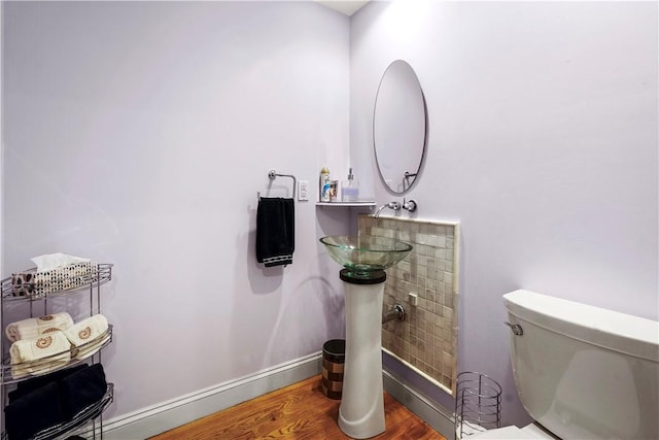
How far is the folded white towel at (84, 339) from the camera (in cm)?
117.1
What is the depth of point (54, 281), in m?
1.106
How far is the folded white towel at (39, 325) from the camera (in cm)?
113.2
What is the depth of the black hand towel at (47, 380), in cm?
112.8
